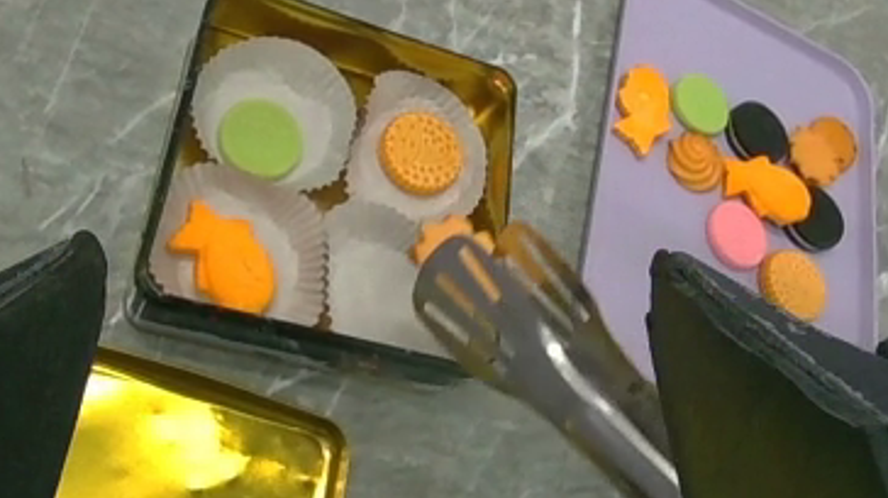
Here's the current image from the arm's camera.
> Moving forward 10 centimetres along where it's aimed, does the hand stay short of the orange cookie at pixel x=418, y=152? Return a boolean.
True
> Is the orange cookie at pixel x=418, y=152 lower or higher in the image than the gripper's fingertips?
Higher
